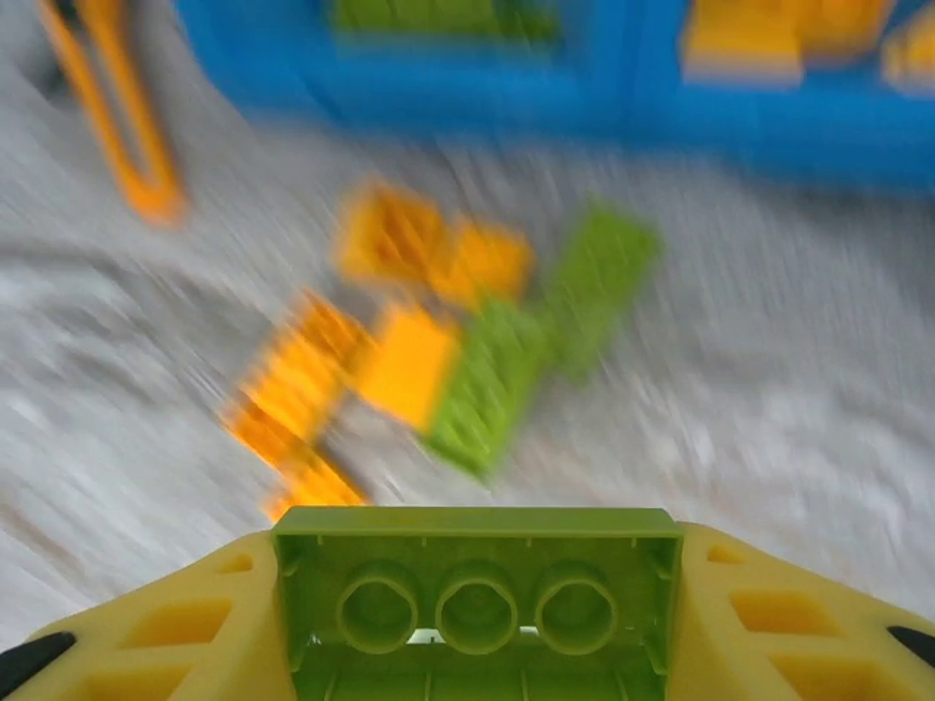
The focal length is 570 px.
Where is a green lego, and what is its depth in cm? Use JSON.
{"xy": [485, 400], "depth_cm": 21.0}
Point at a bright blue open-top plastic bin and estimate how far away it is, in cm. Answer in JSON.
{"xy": [836, 130], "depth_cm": 17.0}
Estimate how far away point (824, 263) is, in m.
0.211
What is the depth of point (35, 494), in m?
0.258
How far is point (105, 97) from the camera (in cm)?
26.9
